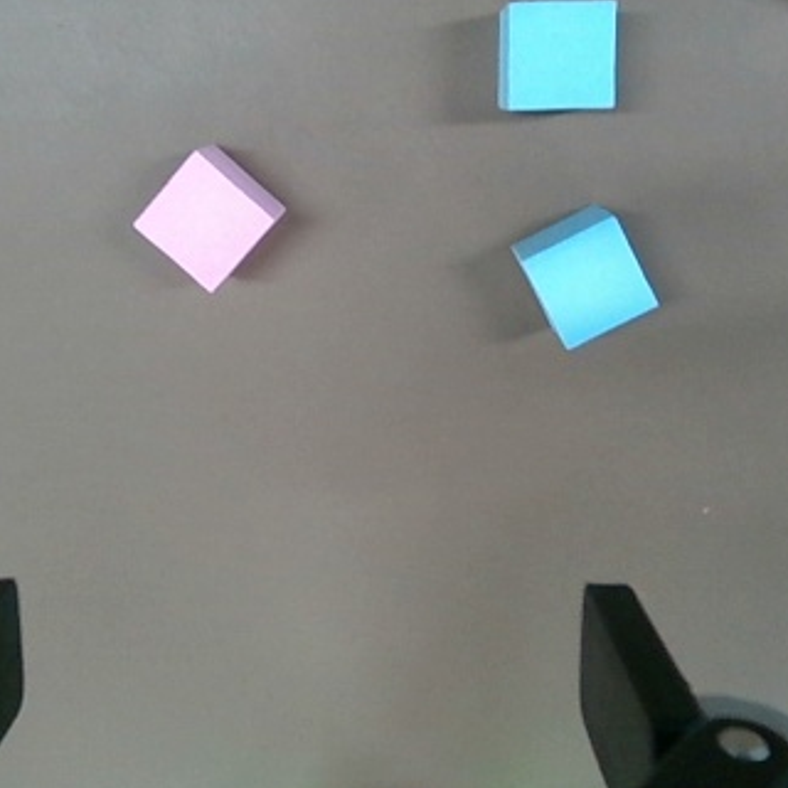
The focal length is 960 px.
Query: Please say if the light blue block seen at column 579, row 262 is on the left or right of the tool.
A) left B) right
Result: B
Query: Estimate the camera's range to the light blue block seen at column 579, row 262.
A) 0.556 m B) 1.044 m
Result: A
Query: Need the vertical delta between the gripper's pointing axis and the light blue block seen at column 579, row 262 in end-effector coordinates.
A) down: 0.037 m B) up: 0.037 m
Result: B
